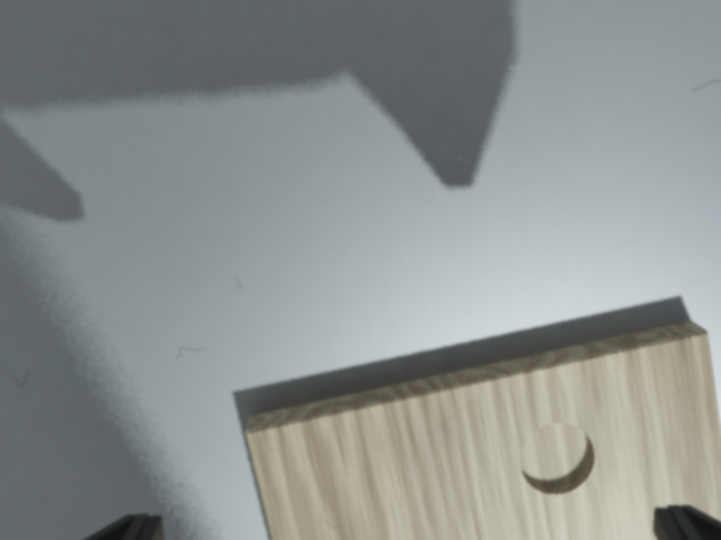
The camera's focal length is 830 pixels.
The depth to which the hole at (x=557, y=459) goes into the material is 3 millimetres.
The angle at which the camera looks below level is 78 degrees.
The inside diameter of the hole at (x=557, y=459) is 17 millimetres.
